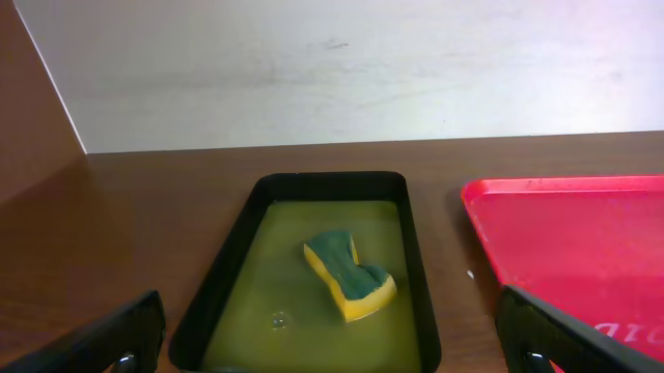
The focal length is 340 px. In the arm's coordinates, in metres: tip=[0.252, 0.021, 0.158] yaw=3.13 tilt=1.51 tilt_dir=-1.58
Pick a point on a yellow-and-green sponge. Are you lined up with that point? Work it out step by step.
Yellow-and-green sponge: at (360, 284)
Where the gripper would land, going straight down: below the image
Gap right in the image ≈ 0.014 m
Gap up in the image ≈ 0.142 m
Image right, in the arm's axes = (cos(yaw), sin(yaw)) = (cos(3.13), sin(3.13)) = (-1.000, 0.012)
Image up, in the arm's axes = (-sin(yaw), cos(yaw)) = (-0.012, -1.000)
Move = gap right * image right + gap up * image up = 0.014 * (-1.000, 0.012) + 0.142 * (-0.012, -1.000) = (-0.016, -0.142) m
New position = tip + move = (0.252, 0.021) + (-0.016, -0.142) = (0.236, -0.121) m
Length of the move = sqrt((-0.016)^2 + (-0.142)^2) = 0.143 m
Lined up (within 0.02 m)? 0.143 >= 0.02, so no
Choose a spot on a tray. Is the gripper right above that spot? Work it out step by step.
Tray: at (571, 229)
Where the gripper would land, going straight down: below the image
Gap right in the image ≈ 0.254 m
Gap up in the image ≈ 0.233 m
Image right, in the arm's axes = (cos(yaw), sin(yaw)) = (cos(3.13), sin(3.13)) = (-1.000, 0.012)
Image up, in the arm's axes = (-sin(yaw), cos(yaw)) = (-0.012, -1.000)
Move = gap right * image right + gap up * image up = 0.254 * (-1.000, 0.012) + 0.233 * (-0.012, -1.000) = (-0.257, -0.230) m
New position = tip + move = (0.252, 0.021) + (-0.257, -0.230) = (-0.005, -0.209) m
Length of the move = sqrt((-0.257)^2 + (-0.230)^2) = 0.345 m
Lined up (within 0.02 m)? 0.345 >= 0.02, so no
